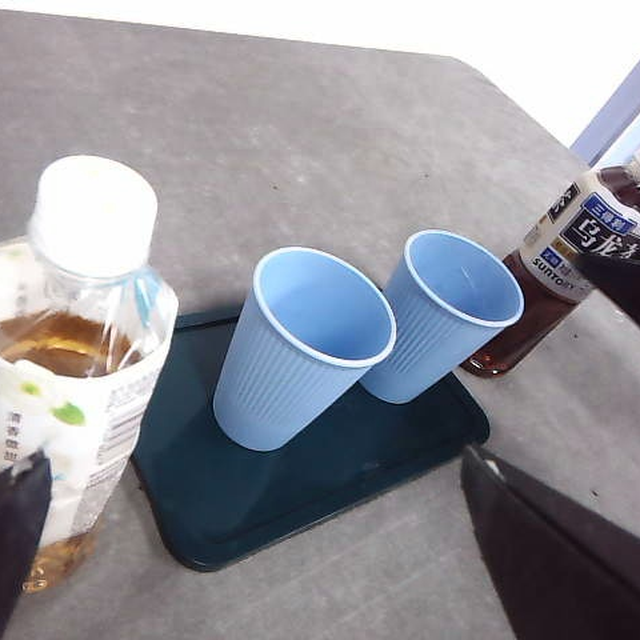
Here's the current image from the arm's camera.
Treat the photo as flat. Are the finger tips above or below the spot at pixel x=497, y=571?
In the photo, the finger tips are above the spot at pixel x=497, y=571.
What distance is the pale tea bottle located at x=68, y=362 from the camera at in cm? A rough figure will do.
Around 17 cm.
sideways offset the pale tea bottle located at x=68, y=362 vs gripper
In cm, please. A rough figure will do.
It comes to 5 cm left.
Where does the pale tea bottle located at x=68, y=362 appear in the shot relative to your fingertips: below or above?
In the shot, the pale tea bottle located at x=68, y=362 is above the fingertips.
